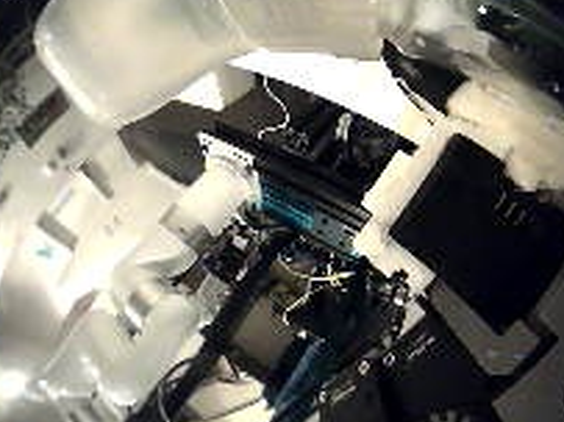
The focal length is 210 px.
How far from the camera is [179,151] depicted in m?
2.314

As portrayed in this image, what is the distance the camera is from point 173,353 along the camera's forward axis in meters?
0.237

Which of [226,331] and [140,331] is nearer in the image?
[140,331]

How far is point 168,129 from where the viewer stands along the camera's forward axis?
2.067 m

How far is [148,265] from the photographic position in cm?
29.1

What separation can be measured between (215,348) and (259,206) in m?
0.269

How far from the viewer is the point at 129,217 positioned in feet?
9.326

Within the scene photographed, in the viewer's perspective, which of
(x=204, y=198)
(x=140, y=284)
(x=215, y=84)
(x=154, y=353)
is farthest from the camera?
(x=215, y=84)

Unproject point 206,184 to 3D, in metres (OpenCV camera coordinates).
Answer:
(-0.134, -0.047, 0.366)

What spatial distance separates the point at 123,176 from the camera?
3.041 metres

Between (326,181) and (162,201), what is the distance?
3.375 m

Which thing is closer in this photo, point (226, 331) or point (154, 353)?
point (154, 353)

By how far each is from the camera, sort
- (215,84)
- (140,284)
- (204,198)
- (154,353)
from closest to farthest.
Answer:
1. (154,353)
2. (140,284)
3. (204,198)
4. (215,84)

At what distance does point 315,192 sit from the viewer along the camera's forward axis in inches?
12.61

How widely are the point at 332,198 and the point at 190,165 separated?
2500 millimetres

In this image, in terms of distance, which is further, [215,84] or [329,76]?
[215,84]

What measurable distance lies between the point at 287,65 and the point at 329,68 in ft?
0.191

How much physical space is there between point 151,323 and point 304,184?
0.292 metres

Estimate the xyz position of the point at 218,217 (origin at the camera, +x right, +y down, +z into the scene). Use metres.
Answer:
(-0.110, 0.011, 0.357)

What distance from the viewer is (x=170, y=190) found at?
3.170 meters

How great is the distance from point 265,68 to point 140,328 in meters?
0.395

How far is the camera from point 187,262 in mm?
330

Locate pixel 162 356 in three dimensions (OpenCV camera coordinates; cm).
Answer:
(-16.6, 19.0, 22.3)
